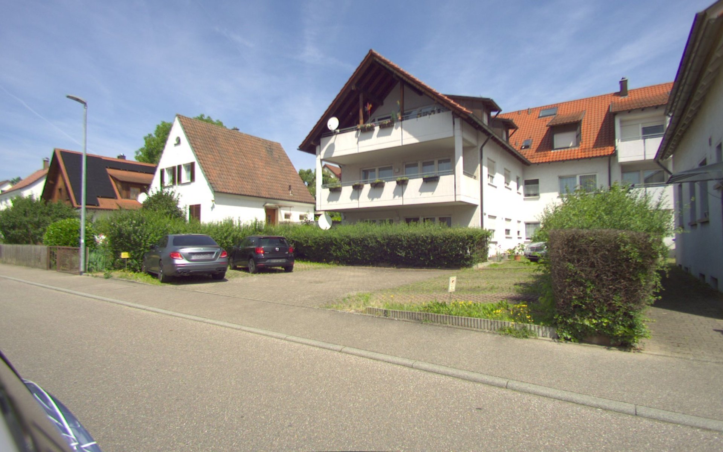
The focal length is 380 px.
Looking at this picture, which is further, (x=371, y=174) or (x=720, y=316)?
(x=371, y=174)

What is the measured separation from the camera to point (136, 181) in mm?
38433

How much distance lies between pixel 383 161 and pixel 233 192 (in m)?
9.80

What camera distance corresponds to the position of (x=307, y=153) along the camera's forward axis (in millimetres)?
20856

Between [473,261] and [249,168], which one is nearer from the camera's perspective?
[473,261]

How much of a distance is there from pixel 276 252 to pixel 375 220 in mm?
8051

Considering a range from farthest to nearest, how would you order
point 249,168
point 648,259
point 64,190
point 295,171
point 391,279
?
point 64,190 > point 295,171 > point 249,168 > point 391,279 > point 648,259

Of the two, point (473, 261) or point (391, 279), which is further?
point (473, 261)

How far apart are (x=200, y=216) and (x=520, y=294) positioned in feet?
65.7

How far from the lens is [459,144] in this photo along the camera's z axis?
1577 centimetres

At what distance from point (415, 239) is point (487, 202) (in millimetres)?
5190

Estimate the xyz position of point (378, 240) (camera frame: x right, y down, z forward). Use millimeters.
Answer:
(986, 669, 16406)

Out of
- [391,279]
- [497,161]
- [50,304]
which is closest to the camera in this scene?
[50,304]

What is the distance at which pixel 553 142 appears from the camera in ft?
81.5

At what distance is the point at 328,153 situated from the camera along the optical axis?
65.3ft

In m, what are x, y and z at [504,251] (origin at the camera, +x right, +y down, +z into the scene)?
(8.17, 1.41, 20.68)

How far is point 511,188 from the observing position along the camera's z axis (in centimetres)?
2248

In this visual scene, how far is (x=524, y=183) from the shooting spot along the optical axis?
25341mm

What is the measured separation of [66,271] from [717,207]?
20907mm

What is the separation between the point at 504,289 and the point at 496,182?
11993 millimetres

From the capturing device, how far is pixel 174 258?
1068 centimetres

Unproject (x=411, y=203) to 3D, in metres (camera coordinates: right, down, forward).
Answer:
(2.51, -0.91, 16.99)

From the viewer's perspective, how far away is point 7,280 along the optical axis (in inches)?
517
